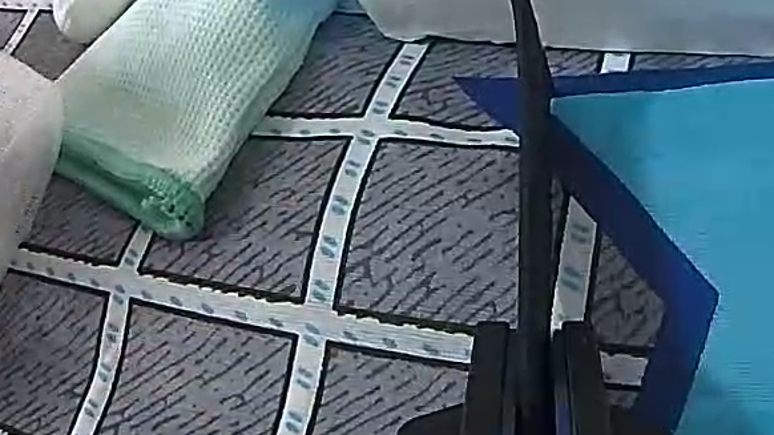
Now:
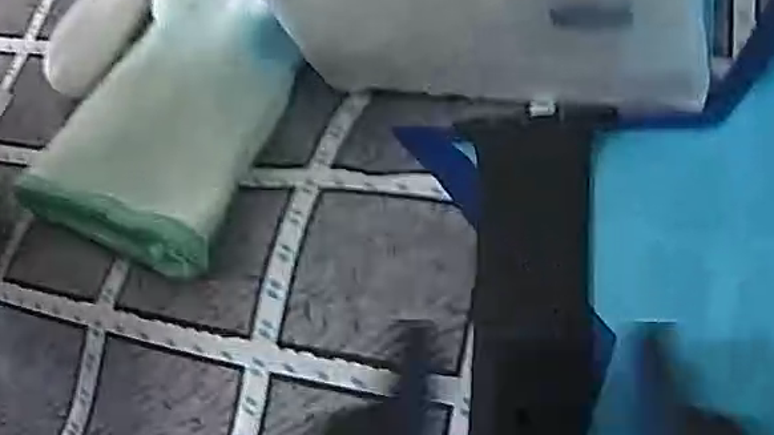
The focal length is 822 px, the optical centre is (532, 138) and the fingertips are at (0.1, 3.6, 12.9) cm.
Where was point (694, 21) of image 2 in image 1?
out of view
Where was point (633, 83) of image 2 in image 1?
[716, 29]
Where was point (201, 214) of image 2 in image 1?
[203, 166]
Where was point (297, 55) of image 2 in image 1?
[334, 1]
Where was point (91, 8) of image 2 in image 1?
out of view
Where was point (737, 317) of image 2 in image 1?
out of view
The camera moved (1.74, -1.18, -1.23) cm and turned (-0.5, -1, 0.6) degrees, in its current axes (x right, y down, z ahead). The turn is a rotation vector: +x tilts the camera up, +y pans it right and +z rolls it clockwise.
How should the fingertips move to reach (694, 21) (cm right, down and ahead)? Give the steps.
Same point in image 1: out of view, so can't triangulate
Depth by eye ~ 14.5 cm
Right of the camera = (x - centre x) * depth / focal length = (694 - 532) * 14.5 / 822 = 2.9 cm
Down from the camera = (y - centre y) * depth / focal length = (21 - 138) * 14.5 / 822 = -2.1 cm
From the fingertips = (right, down, depth) - fingertips = (2.9, -2.1, 14.5) - (0.1, 3.6, 12.9) = (2.8, -5.7, 1.6) cm
If I closed now, would that point be between the fingertips? no
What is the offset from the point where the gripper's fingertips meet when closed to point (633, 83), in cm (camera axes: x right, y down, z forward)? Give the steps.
Same point in image 1: (716, 29)
Lens distortion: small
With the camera's turn undone = (716, 29) rotated by (0.5, 1, -0.6) degrees = (730, 19)
Disparity in x = 730 - 633 = 97 px
Pixels from centre = 730 - 532 = 198 px
Depth = (focal length * move right - pixels from centre * move ahead) / disparity = (822 * 1.74 - 198 * (-1.23)) / 97 = (1430.28 - (-243.54)) / 97 = 1673.82 / 97 = 17.3 cm
Right of the camera = (x - centre x) * depth / focal length = (633 - 532) * 17.3 / 822 = 2.1 cm
Down from the camera = (y - centre y) * depth / focal length = (83 - 138) * 17.3 / 822 = -1.2 cm
From the fingertips = (right, down, depth) - fingertips = (2.1, -1.2, 17.3) - (0.1, 3.6, 12.9) = (2.0, -4.8, 4.4) cm
If I closed now, would that point be between the fingertips? no
